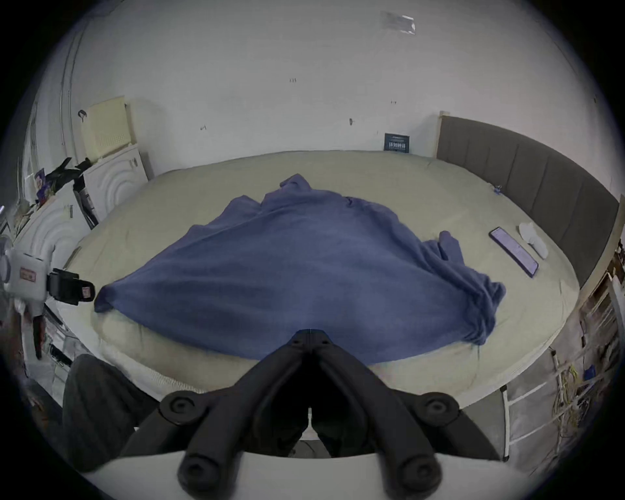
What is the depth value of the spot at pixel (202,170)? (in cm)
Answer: approximately 89.0 cm
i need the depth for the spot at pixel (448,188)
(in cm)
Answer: approximately 50.0 cm
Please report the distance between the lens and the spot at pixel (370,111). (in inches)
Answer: approximately 34.8 in
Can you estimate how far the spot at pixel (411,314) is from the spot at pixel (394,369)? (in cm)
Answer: approximately 7.1 cm
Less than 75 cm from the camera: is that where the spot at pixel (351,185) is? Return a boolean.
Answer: true
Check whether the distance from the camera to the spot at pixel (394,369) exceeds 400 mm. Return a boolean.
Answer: false
